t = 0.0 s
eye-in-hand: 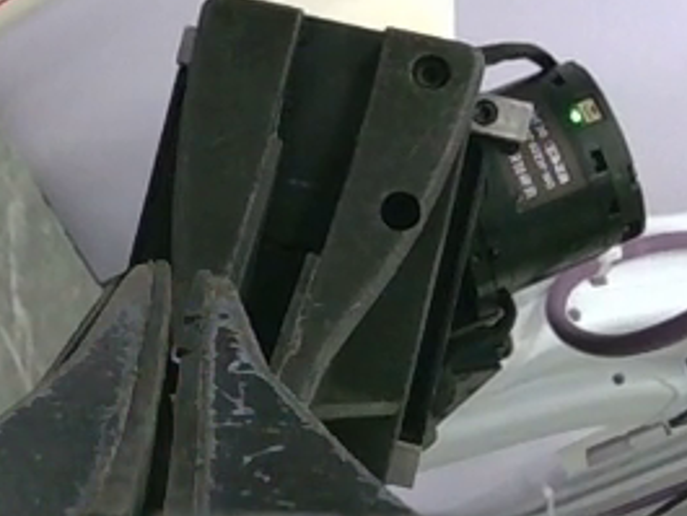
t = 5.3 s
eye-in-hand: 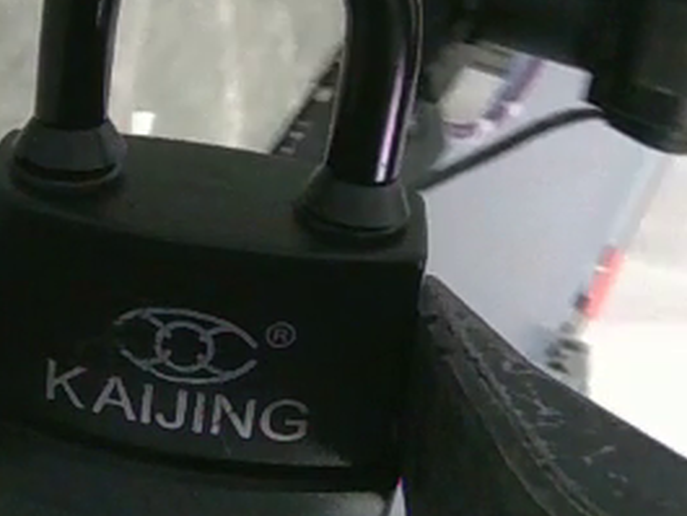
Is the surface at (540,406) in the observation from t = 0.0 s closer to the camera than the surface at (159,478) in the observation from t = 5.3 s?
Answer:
no
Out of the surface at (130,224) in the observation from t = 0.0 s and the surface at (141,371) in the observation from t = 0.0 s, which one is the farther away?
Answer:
the surface at (130,224) in the observation from t = 0.0 s
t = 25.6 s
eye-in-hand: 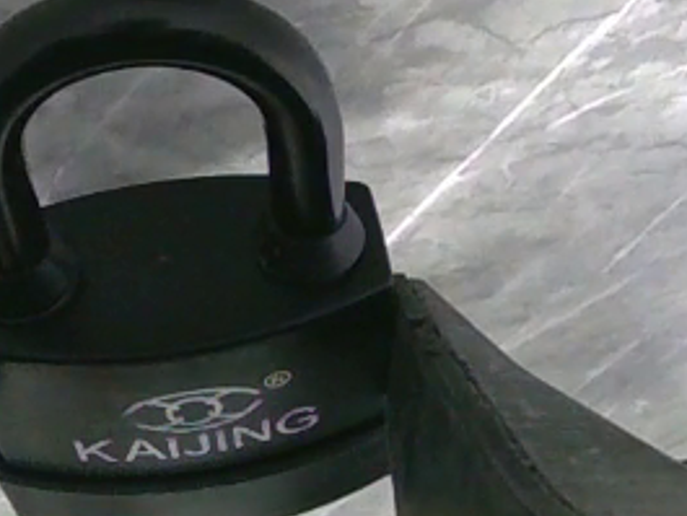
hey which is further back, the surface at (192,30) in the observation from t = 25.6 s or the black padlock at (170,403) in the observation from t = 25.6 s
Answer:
the black padlock at (170,403) in the observation from t = 25.6 s
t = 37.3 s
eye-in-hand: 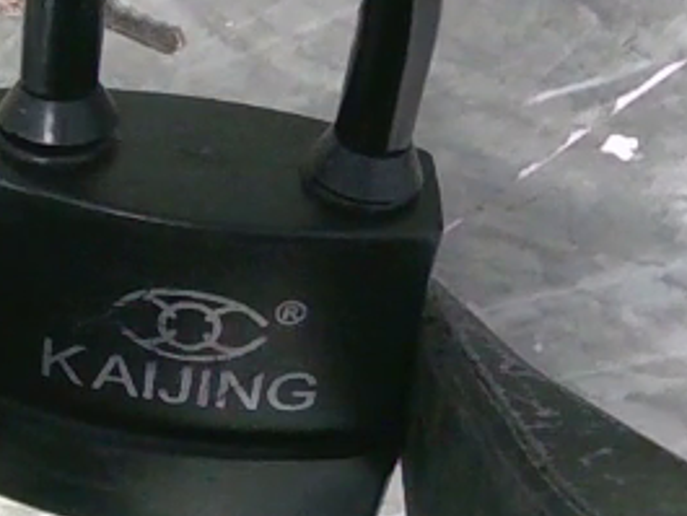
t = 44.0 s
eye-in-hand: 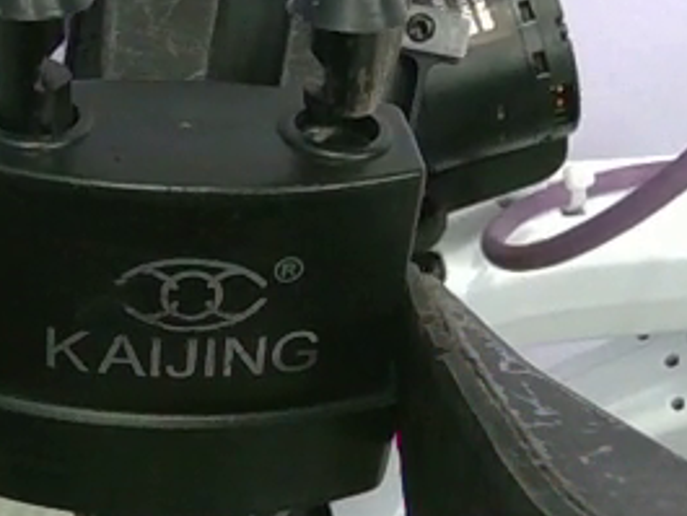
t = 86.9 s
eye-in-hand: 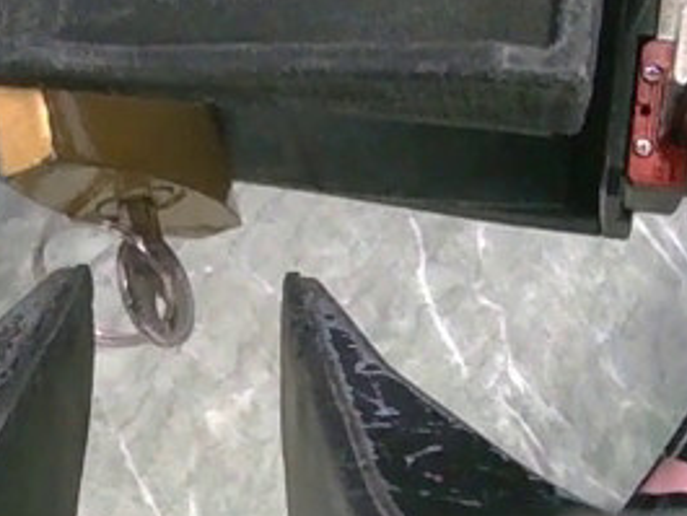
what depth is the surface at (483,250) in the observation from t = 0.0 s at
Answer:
about 316 mm
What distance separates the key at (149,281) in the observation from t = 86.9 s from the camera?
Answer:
about 160 mm
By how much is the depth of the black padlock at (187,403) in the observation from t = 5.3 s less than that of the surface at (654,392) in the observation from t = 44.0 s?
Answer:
317 mm
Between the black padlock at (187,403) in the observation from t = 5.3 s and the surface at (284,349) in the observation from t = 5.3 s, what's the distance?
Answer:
about 13 mm
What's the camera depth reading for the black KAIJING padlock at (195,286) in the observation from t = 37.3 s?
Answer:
about 119 mm
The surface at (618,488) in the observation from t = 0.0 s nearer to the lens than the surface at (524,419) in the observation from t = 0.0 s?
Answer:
no
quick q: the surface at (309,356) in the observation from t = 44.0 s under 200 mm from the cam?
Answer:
yes
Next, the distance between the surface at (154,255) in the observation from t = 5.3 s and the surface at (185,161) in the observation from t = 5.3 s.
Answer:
about 18 mm
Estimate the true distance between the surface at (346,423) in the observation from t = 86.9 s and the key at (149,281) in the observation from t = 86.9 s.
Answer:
about 72 mm
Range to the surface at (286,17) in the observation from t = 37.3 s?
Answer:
about 216 mm
